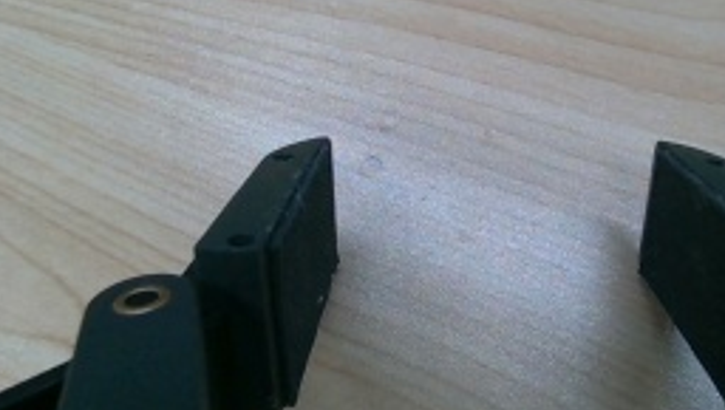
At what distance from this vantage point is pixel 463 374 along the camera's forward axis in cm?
10.0

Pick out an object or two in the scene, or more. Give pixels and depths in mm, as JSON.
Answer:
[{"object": "bench", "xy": [55, 41], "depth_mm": 141}]

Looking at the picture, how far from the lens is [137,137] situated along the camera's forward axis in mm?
128

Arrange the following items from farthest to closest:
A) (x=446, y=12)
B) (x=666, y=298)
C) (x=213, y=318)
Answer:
1. (x=446, y=12)
2. (x=666, y=298)
3. (x=213, y=318)

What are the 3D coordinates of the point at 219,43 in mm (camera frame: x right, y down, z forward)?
(-31, -35, 137)

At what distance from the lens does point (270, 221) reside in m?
0.07

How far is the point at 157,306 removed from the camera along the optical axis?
6.6 centimetres

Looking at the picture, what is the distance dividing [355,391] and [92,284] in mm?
50

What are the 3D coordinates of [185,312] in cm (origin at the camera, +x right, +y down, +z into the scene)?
(-1.7, 1.1, 6.4)

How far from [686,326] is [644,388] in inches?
0.76

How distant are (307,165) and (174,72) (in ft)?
0.20

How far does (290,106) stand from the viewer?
0.418ft

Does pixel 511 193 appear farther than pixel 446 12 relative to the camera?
No

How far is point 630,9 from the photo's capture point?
130mm

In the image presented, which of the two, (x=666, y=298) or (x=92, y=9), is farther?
(x=92, y=9)

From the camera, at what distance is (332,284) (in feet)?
0.36

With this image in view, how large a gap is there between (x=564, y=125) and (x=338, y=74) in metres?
0.05

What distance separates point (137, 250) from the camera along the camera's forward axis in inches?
4.60
